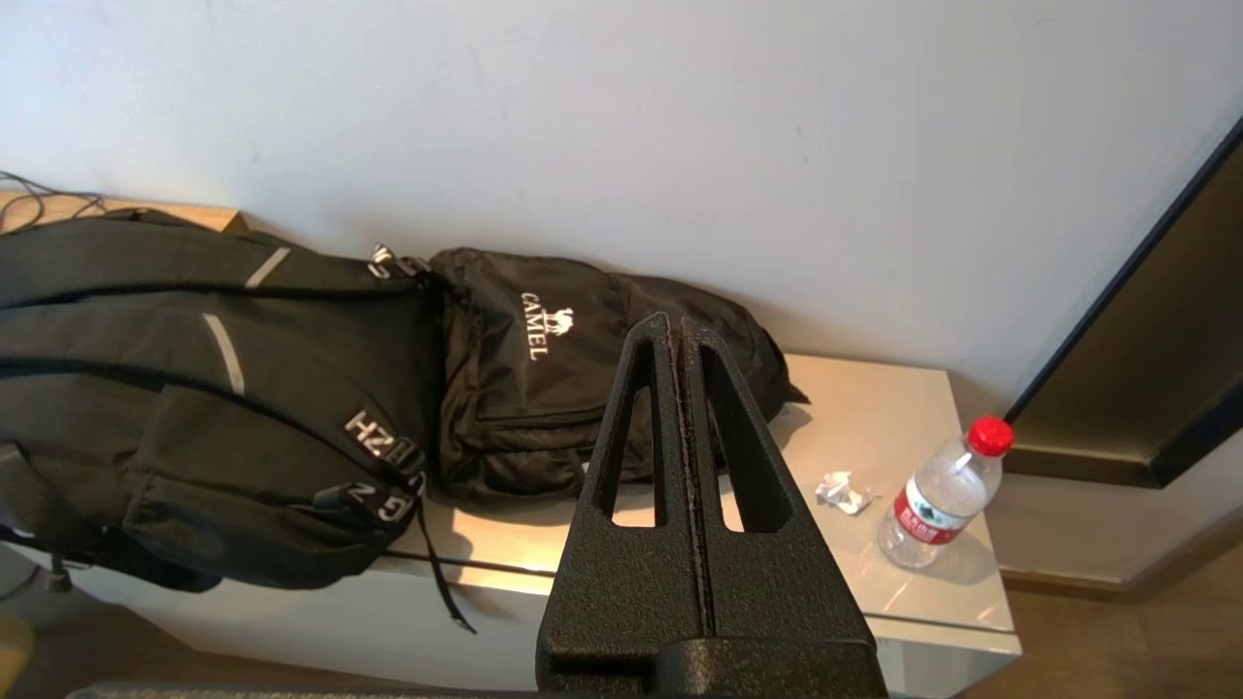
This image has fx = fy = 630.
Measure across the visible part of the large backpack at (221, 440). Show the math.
Actual span ≈ 30.2 cm
Edge pixels: (221, 236), (221, 576)
Span in pixels = 576 − 236 = 340 px
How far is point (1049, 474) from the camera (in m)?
0.945
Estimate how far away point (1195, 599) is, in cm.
122.5
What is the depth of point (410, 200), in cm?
71.5
